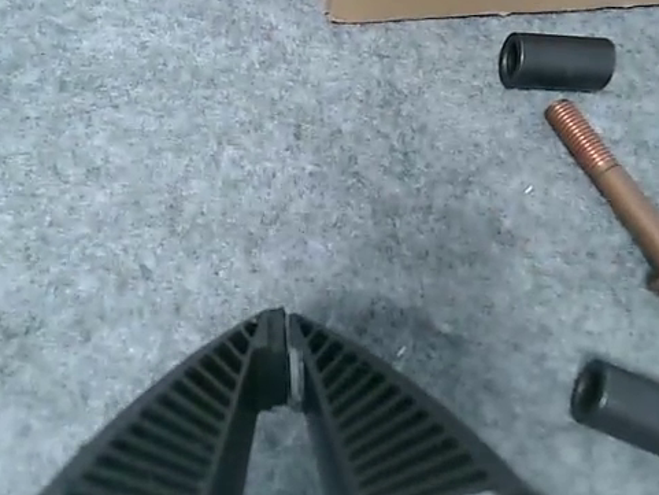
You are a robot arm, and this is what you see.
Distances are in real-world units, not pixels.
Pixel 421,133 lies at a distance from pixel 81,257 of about 0.11 metres.
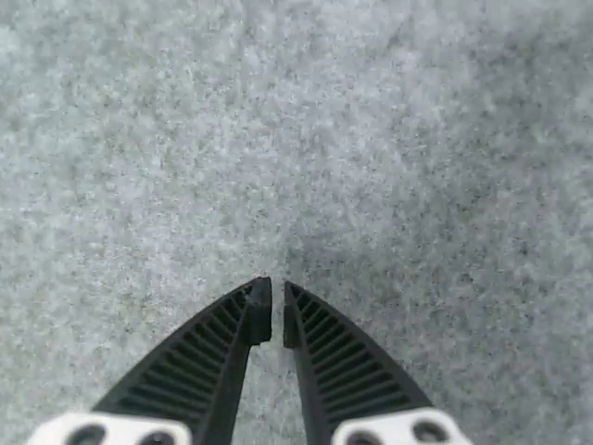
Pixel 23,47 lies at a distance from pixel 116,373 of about 0.12 metres.
